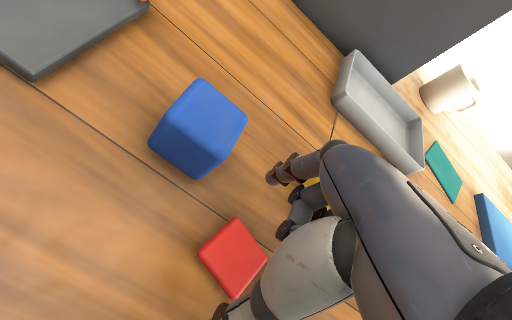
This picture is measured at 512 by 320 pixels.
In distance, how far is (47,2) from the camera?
0.194 m

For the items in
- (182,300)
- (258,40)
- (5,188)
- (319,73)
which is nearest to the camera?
(5,188)

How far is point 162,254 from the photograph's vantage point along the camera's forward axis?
185 mm

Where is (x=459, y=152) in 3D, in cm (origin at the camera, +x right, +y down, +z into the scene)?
(46.7, -1.7, 63.4)

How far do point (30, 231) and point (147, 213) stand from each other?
62 millimetres

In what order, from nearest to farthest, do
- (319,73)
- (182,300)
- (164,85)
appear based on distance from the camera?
(182,300) → (164,85) → (319,73)

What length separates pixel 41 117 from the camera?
6.88 inches

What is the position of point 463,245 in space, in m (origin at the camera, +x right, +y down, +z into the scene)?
(0.056, 0.023, 0.075)

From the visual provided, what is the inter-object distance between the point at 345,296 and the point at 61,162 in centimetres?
17.6

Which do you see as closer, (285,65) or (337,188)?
(337,188)

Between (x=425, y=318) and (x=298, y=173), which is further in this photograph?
(x=298, y=173)

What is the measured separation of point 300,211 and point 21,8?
22.5cm

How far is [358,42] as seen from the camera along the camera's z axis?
44.9 cm

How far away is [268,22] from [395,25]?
0.646ft

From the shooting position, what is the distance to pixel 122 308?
0.528 feet

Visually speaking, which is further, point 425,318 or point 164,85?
point 164,85

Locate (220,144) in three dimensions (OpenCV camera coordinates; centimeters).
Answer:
(-2.4, -1.0, 18.4)

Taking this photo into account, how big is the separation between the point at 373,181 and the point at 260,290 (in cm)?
6.5

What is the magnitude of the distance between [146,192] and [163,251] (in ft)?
0.139

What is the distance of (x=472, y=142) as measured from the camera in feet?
2.394

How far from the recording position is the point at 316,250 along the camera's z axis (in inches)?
3.70

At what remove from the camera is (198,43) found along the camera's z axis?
0.925 feet

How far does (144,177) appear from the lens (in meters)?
0.198
